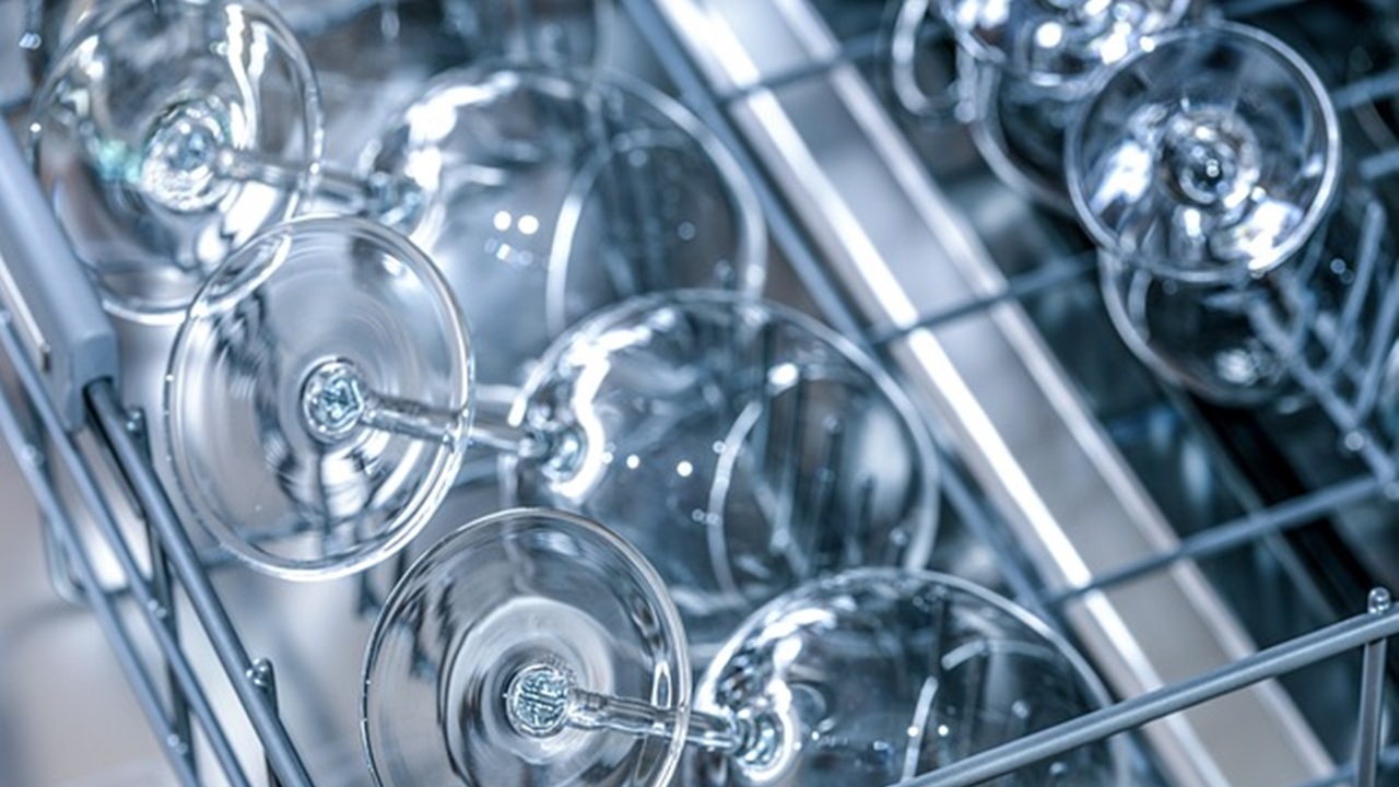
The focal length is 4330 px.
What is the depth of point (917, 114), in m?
1.105
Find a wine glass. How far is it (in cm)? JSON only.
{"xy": [725, 451], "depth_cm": 98.4}
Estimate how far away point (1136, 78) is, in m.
0.990
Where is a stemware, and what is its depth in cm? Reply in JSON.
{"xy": [574, 437], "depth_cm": 96.1}
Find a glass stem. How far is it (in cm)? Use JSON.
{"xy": [586, 708], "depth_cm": 84.3}
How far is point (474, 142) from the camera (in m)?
1.011
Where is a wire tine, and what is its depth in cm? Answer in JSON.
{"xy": [1238, 533], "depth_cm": 101.7}
